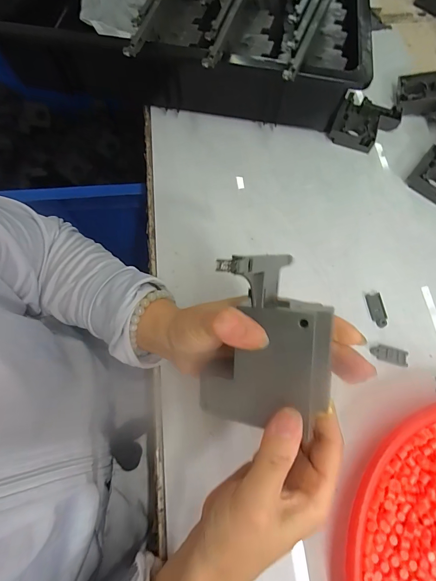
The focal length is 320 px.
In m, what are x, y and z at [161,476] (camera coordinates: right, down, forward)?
(-0.047, 0.154, 0.293)

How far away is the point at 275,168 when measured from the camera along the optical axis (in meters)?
0.38

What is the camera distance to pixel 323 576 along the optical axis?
0.887ft

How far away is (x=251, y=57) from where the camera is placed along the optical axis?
1.066ft

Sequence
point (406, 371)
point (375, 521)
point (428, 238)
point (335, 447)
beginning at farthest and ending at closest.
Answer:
point (428, 238) → point (406, 371) → point (375, 521) → point (335, 447)

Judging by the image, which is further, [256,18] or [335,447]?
[256,18]

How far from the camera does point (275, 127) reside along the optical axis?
40.4 centimetres

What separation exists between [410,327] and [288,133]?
0.28 m

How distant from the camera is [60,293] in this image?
317 mm

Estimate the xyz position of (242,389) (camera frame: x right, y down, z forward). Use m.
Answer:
(0.016, 0.059, 0.206)

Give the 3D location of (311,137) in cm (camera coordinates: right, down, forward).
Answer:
(12.4, -20.4, 39.9)

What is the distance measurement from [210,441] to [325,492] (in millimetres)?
123

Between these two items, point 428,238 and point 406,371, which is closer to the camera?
point 406,371

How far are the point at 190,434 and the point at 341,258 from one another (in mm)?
234

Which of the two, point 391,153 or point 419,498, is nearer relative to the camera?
point 419,498

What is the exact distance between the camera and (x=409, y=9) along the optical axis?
498mm

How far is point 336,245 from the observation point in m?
0.35

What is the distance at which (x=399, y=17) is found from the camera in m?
0.49

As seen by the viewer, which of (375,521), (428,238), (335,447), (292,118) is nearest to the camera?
(335,447)

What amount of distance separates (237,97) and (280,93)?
56 mm

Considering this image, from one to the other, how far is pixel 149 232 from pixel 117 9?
14.56 inches

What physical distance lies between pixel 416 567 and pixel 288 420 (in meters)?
0.20

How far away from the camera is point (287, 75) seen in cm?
29.5
